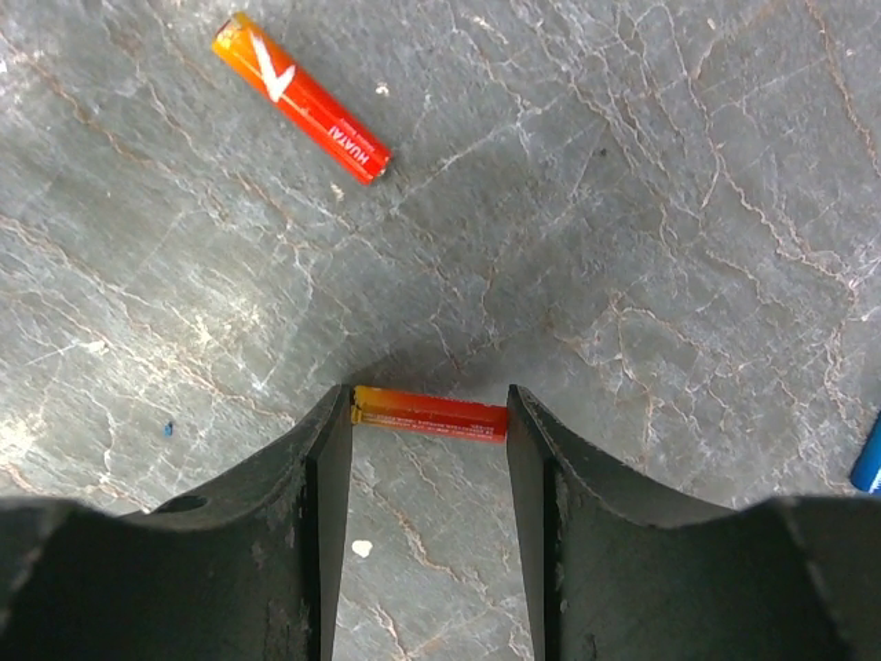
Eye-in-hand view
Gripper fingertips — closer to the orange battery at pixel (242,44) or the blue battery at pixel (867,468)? The orange battery
